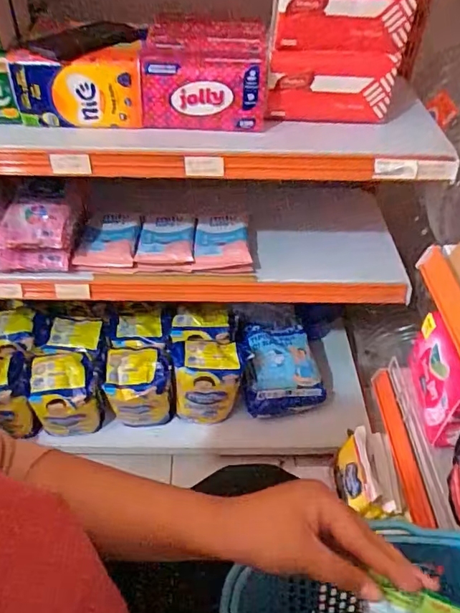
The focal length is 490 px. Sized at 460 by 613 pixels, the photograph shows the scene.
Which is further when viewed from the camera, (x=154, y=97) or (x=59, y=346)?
(x=59, y=346)

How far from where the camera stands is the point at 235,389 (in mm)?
1041

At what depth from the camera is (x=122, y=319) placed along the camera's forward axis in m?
1.13

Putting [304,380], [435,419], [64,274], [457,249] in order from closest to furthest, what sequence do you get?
[457,249], [435,419], [64,274], [304,380]

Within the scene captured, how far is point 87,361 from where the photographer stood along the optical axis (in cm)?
103.0

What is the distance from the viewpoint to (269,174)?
769mm

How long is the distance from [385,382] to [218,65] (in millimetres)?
568

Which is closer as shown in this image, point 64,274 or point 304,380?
point 64,274

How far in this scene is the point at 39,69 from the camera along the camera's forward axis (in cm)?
74.3

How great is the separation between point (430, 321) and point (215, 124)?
1.503 ft

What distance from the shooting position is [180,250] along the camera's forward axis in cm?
94.1

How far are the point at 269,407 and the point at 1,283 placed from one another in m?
0.62

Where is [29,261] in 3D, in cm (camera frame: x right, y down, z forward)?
(-37.3, -8.2, 90.2)

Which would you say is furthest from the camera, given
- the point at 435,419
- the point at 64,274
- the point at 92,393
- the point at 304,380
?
the point at 304,380

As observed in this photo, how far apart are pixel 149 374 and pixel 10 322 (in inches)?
14.08

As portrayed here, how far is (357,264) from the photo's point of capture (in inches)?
42.60

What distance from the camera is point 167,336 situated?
108.7 cm

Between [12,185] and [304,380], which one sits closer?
[12,185]

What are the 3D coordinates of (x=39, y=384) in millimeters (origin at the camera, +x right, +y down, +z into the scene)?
(-384, 158, 963)

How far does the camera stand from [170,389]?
103.6cm

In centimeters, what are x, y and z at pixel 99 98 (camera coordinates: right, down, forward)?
(-19.9, -31.5, 75.8)

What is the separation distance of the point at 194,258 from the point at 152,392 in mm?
303

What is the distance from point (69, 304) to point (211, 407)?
1.428ft
